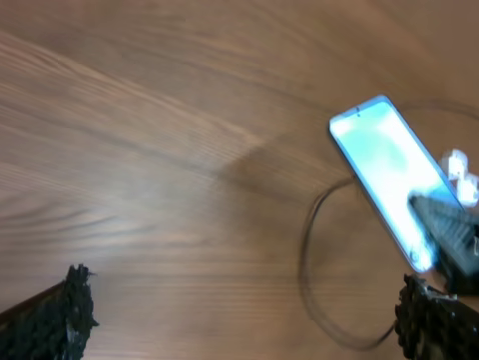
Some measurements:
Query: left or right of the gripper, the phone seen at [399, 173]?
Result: right
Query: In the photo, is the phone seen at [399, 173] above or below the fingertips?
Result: above
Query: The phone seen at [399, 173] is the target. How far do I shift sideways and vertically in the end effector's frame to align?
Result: right 14 cm / down 6 cm
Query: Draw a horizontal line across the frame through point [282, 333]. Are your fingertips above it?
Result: yes
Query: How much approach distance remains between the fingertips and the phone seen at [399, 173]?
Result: 21 cm
